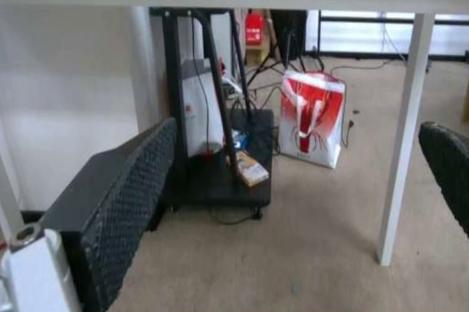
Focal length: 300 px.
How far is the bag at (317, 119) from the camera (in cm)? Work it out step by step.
Real size ~ 29.1 cm
Endpoints: (280, 117), (342, 121)
Size in the image = sqrt((342 - 280)**2 + (121 - 117)**2) = 62 px
Depth = focal length * real size / size in the image = 300 * 29.1 / 62 = 140.8 cm
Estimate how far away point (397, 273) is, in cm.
93.7
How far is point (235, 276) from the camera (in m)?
0.924
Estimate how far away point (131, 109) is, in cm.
93.4
